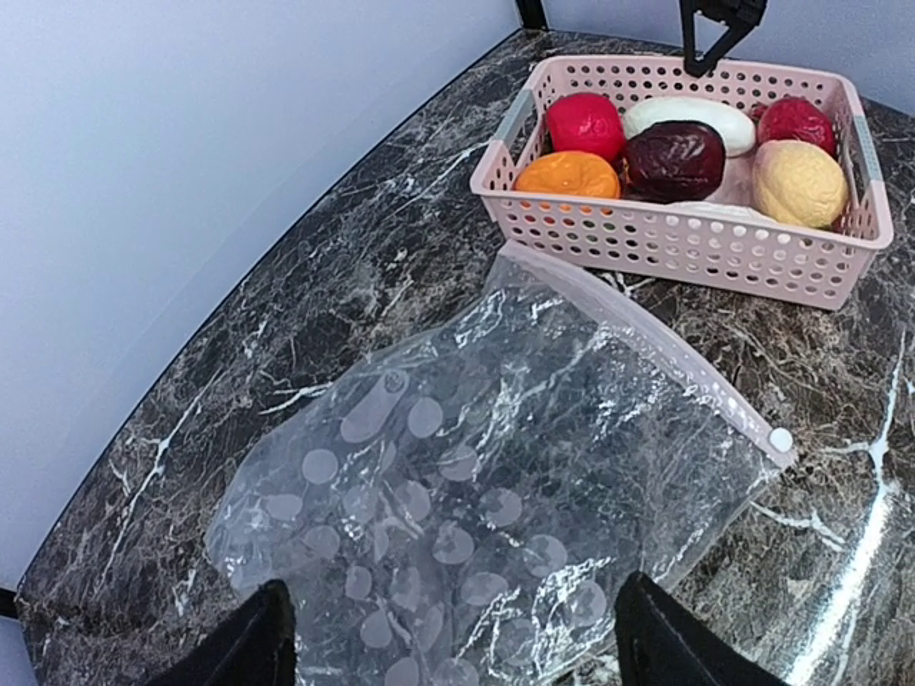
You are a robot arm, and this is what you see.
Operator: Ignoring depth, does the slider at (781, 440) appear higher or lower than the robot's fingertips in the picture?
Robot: higher
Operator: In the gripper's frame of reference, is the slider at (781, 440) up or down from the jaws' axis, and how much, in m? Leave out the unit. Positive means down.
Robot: 0.069
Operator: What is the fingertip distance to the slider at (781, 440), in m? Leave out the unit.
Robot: 0.259
